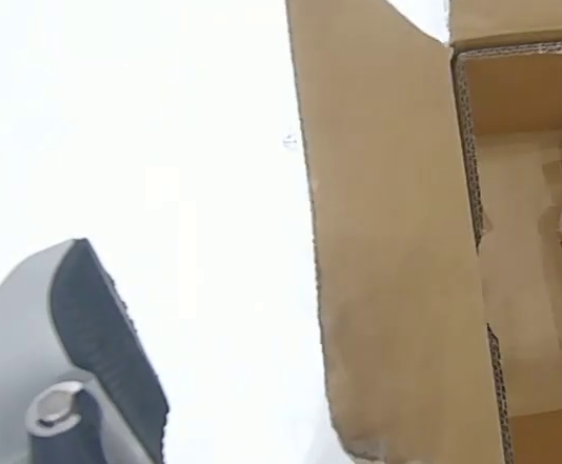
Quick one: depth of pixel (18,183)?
Roughly 42.2 cm.
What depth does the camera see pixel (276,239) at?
Roughly 39.8 cm.
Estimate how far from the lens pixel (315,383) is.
Roughly 38.7 cm.
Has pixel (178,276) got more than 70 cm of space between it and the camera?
No.
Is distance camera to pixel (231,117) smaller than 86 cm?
Yes.
